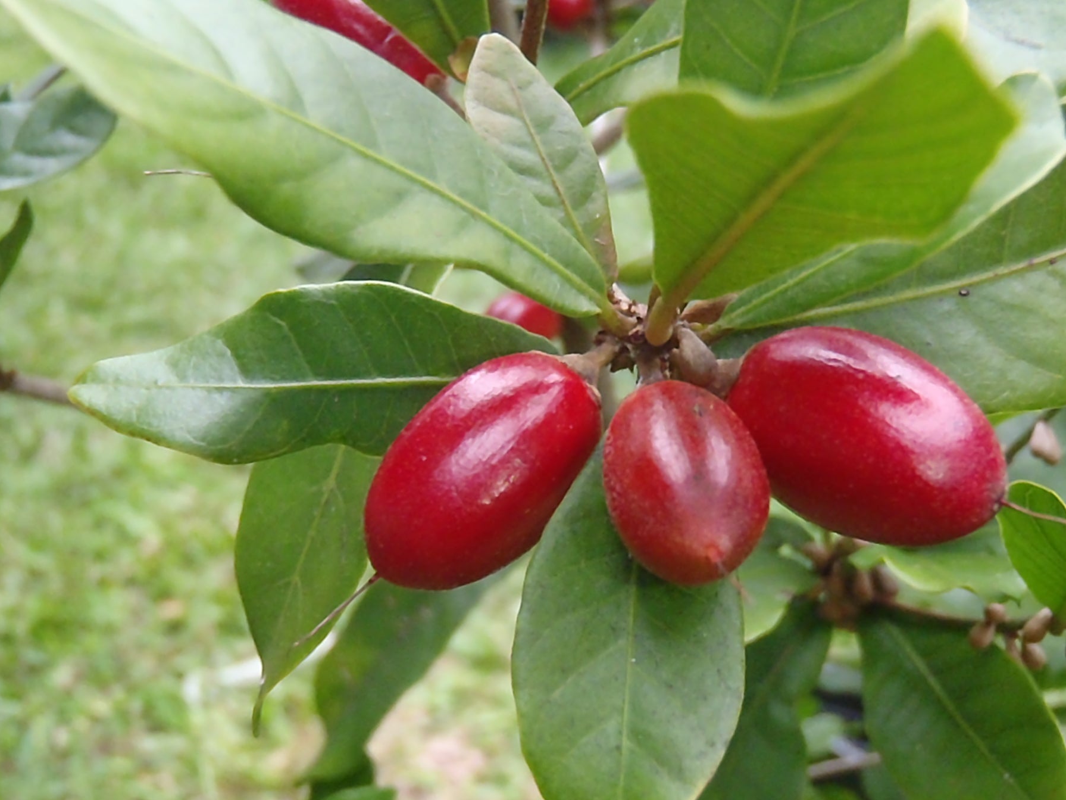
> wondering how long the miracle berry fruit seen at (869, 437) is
24 mm.
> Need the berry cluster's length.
50 mm.
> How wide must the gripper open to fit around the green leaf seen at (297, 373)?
13 mm.
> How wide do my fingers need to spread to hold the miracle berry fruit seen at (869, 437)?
15 mm.
